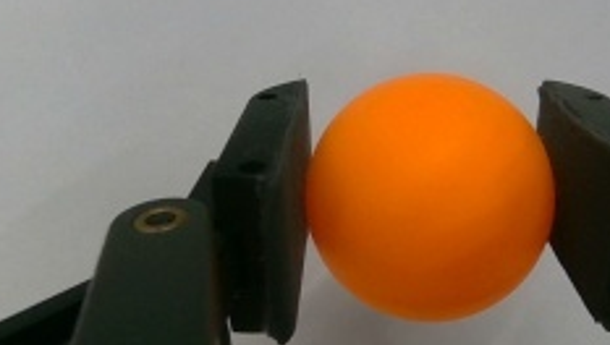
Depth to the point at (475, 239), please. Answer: 9.2 centimetres.
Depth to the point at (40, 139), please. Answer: 15.5 centimetres.
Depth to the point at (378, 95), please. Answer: 10.5 centimetres.
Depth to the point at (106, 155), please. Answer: 15.3 centimetres.
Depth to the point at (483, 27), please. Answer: 16.8 centimetres.
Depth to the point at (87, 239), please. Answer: 14.5 centimetres.
